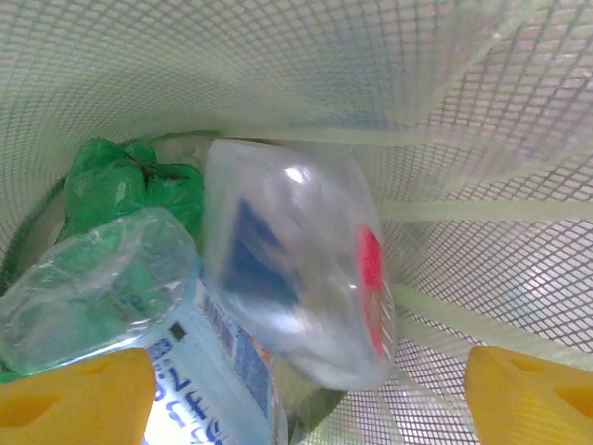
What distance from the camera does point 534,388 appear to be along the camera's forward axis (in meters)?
0.068

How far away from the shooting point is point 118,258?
0.125m

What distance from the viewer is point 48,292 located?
116mm

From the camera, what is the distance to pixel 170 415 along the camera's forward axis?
127 mm

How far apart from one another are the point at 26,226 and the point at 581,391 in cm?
22.2

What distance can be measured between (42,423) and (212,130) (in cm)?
13.8

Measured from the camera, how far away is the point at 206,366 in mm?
129

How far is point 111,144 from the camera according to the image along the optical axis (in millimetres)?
170

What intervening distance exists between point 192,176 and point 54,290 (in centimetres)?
8.4

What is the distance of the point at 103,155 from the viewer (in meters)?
0.167

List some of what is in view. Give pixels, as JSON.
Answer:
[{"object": "blue-labelled bottle", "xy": [218, 376]}, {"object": "red label", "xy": [370, 269]}]

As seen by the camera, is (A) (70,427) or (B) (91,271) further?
(B) (91,271)

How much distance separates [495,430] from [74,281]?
4.67 inches

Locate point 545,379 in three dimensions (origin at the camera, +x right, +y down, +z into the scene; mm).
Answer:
(46, 29, 70)

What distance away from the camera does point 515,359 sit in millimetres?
81

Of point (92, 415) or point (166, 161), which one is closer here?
point (92, 415)

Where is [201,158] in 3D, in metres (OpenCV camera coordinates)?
(-0.047, -0.032, 0.194)

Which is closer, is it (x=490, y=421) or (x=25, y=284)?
(x=490, y=421)
